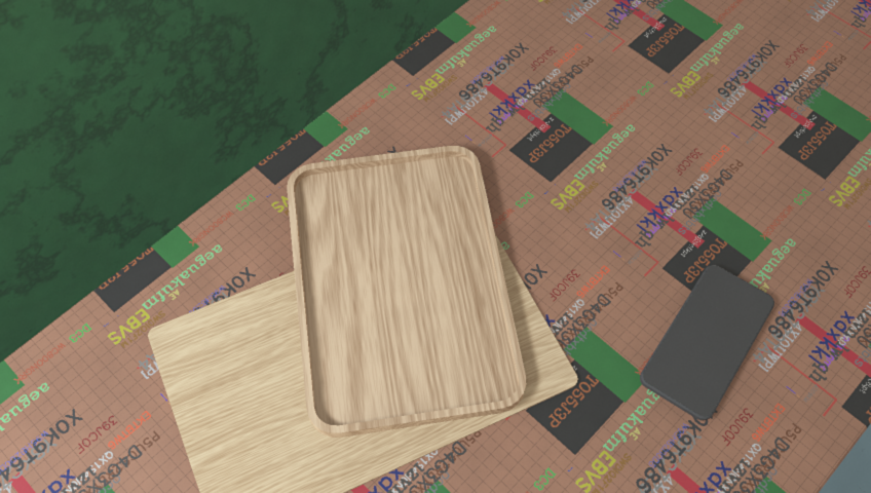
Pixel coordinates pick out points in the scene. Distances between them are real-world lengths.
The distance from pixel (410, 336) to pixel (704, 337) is 274 mm.
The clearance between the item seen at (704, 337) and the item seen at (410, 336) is 106 mm.
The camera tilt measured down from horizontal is 61°.
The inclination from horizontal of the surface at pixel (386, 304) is 0°.
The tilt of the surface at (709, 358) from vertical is 90°.
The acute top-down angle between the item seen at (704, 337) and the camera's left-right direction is 55°.
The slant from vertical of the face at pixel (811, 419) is 90°.
